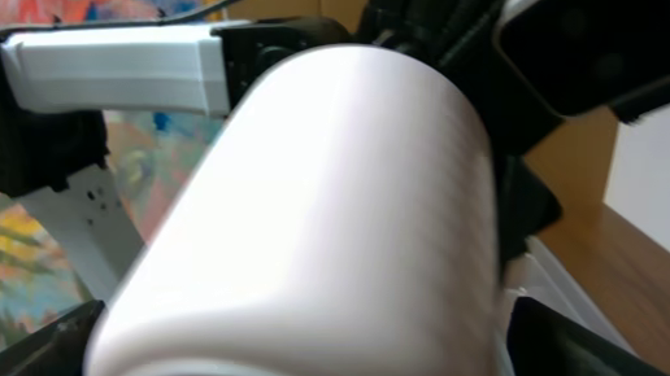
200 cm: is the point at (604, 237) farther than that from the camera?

no

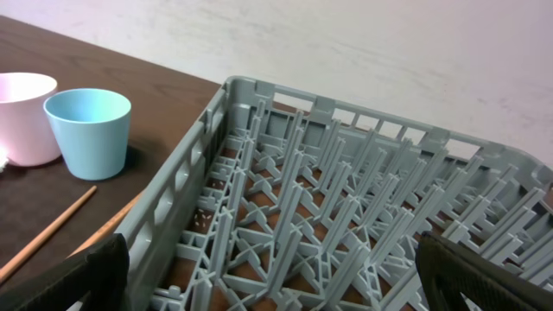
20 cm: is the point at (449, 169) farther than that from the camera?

yes

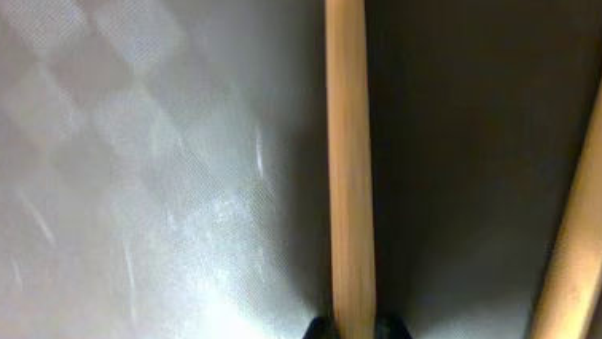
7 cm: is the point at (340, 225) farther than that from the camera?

yes

